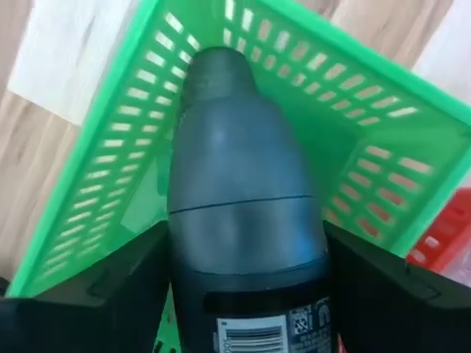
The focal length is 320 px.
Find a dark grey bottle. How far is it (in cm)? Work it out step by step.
Pixel: (241, 186)
Edge pixels: (168, 208), (317, 196)
Size in pixels = √((317 − 168)² + (208 − 196)²) = 149 px
Real size ≈ 4.0 cm
Distance = focal length × real size ÷ size in pixels = 320 × 4.0 ÷ 149 = 8.6 cm
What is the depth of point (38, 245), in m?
0.111
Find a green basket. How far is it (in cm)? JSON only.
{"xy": [393, 128], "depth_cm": 12.3}
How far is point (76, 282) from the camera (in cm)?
6.2
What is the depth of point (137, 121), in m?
0.123
